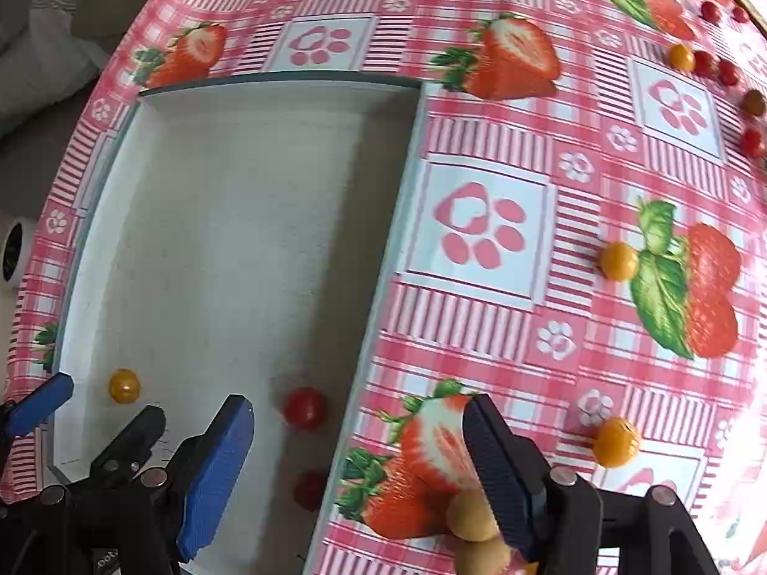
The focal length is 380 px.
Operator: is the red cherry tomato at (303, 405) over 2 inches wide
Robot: no
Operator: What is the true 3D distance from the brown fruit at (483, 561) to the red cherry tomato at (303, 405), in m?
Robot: 0.114 metres
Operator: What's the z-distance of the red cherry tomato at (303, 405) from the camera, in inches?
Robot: 6.9 inches
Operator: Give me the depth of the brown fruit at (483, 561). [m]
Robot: 0.135 metres
